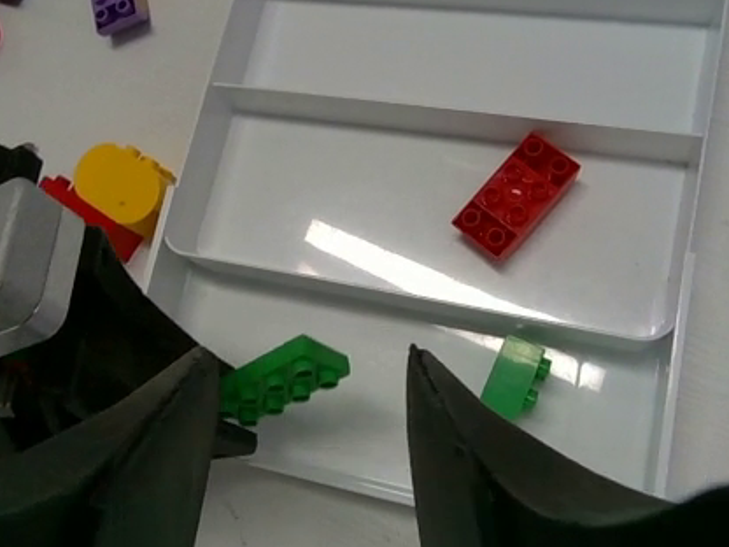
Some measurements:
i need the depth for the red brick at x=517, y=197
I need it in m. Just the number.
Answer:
0.353
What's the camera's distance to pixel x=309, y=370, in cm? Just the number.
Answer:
28.2
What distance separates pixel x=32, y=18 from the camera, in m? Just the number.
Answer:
0.488
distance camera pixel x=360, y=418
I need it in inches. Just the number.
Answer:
14.3
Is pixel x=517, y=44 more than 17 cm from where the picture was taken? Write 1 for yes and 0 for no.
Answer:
1
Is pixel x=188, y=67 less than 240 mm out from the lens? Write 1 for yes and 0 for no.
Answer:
0
